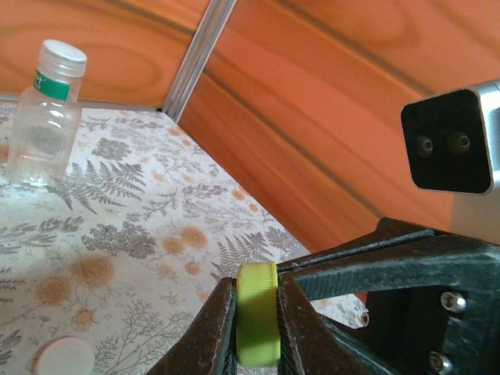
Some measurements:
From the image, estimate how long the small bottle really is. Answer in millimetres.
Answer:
164mm
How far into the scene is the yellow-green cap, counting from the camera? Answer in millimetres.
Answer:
81mm
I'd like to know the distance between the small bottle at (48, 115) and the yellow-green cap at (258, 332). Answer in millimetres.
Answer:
334mm
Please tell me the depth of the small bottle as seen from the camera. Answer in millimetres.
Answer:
313mm
